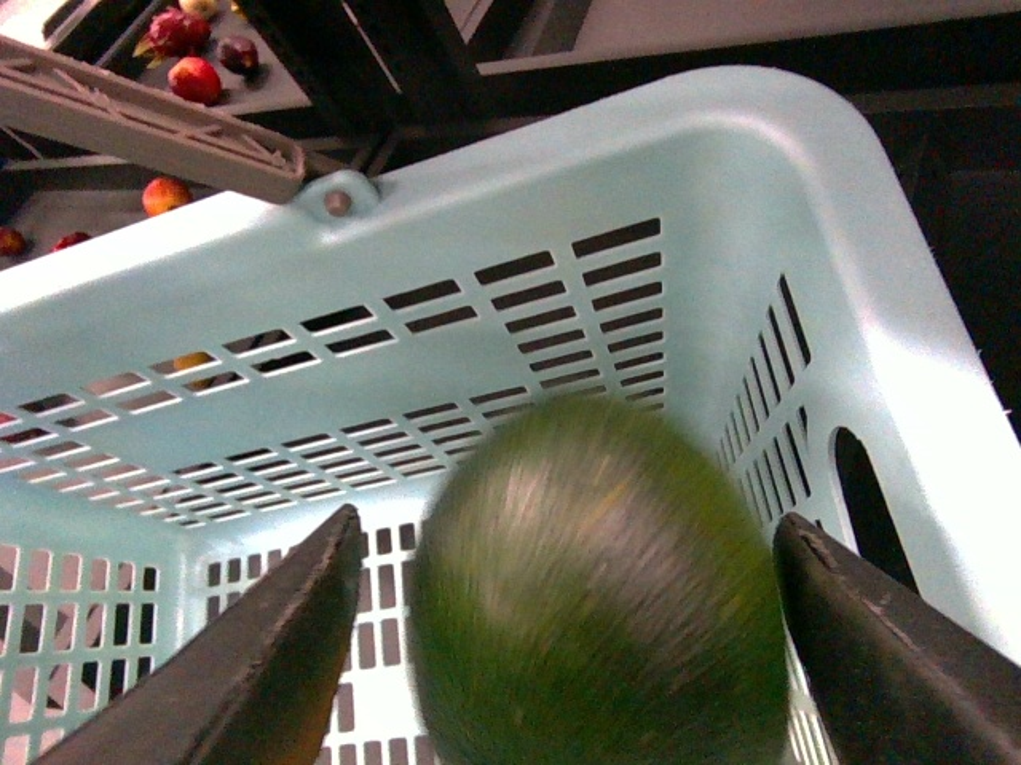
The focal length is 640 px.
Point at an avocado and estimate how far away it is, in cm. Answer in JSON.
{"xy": [594, 601], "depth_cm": 8.4}
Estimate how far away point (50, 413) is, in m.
0.233
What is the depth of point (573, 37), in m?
0.894
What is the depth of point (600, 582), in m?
0.084
